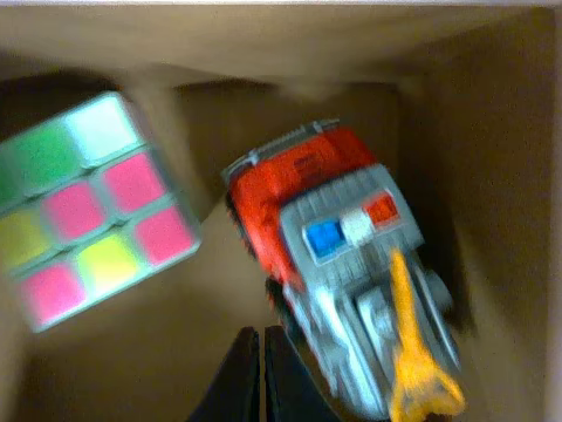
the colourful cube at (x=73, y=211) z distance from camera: 11.6 cm
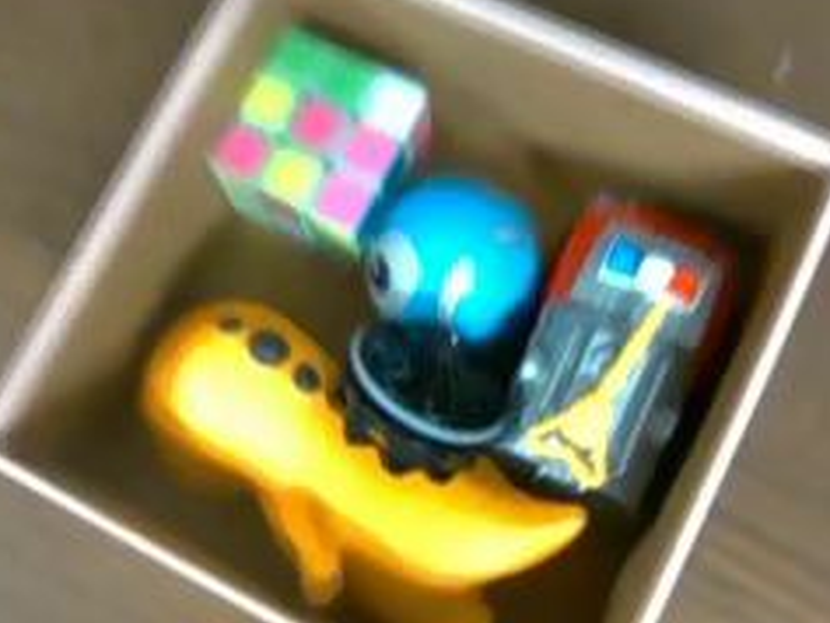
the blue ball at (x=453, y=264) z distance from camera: 36.5 cm
